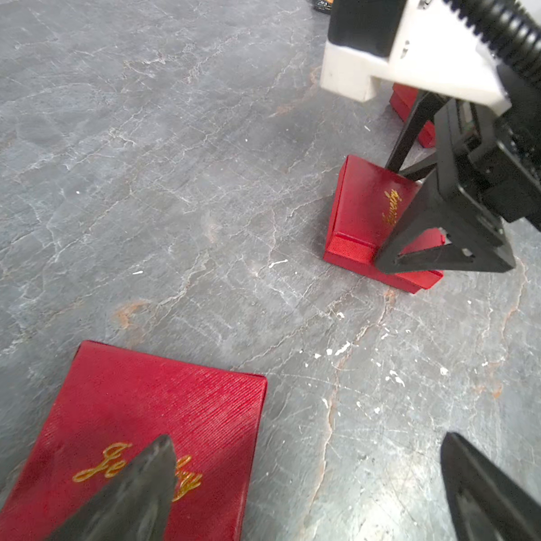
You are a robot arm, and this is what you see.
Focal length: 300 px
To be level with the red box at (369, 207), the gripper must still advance 157 mm.
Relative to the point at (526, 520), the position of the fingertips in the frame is higher.
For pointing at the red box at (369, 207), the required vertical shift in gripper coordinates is up.
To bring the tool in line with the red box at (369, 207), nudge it right.
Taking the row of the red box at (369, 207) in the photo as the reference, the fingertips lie below it.
